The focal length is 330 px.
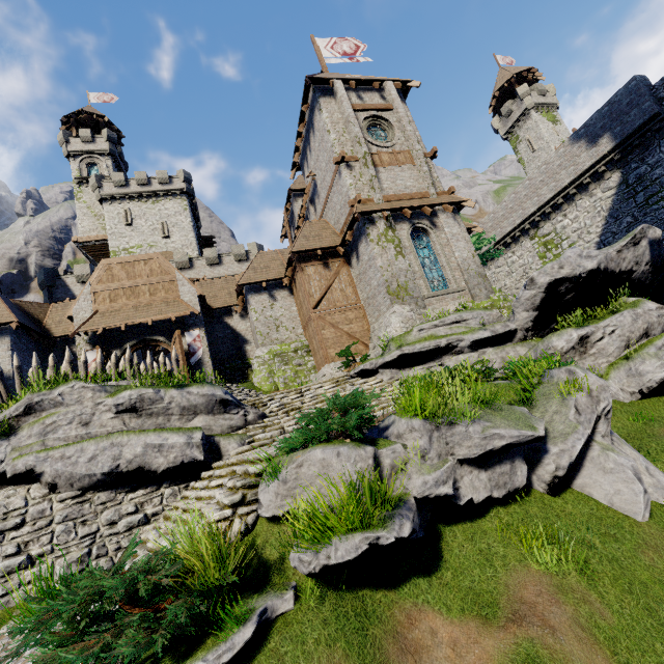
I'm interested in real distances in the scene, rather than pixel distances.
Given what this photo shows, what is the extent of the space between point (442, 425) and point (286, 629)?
3.86 m

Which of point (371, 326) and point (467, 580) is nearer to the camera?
point (467, 580)

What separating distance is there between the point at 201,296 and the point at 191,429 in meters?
11.8

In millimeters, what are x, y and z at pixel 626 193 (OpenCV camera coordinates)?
(17774, -8370, 20062)

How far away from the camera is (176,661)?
380cm

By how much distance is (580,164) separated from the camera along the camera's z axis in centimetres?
2159

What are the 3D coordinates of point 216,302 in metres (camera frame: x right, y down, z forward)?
(-7.99, -2.04, 22.94)

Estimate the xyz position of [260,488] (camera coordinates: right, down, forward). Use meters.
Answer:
(-1.29, 2.83, 6.02)

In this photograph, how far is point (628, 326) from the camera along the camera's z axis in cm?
1120

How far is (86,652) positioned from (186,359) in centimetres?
1653

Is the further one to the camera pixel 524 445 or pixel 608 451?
pixel 608 451

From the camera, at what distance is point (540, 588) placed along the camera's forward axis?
16.2 ft

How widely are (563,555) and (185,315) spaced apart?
19186 mm

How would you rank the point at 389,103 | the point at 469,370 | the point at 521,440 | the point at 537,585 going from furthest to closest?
1. the point at 389,103
2. the point at 469,370
3. the point at 521,440
4. the point at 537,585

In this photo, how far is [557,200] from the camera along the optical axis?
23562 millimetres

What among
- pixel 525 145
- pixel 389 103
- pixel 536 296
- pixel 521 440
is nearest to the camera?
pixel 521 440

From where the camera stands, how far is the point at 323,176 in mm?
20859

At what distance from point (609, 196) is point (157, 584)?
1116 inches

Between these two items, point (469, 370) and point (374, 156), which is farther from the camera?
point (374, 156)

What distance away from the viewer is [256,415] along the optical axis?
12273 mm

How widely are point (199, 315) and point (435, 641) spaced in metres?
18.3

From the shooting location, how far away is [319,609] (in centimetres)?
456

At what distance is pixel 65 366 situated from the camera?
42.7ft
